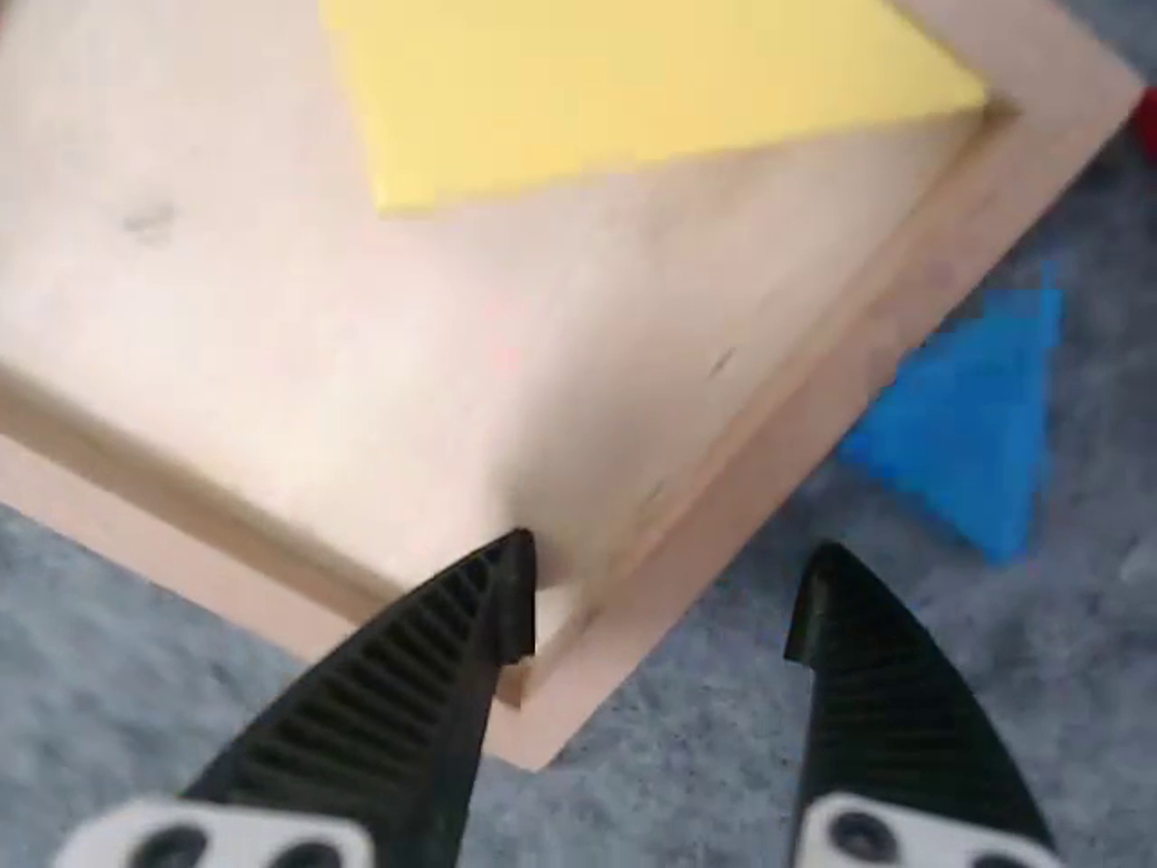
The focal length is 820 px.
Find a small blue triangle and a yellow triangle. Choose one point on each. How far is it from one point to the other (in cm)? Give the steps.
Small blue triangle: at (966, 425), depth ≈ 10.8 cm
Yellow triangle: at (613, 82), depth ≈ 9.5 cm
Offset across the image ≈ 6.1 cm
Depth offset = 10.8 - 9.5 = 1.3 cm
Total distance = sqrt(offset across the image^2 + depth offset^2) = sqrt(6.1^2 + 1.3^2) = 6.2 cm
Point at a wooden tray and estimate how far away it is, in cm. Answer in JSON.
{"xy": [781, 478], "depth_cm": 11.0}
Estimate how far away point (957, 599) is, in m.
0.12
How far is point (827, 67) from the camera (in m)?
0.09
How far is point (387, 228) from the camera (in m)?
0.10
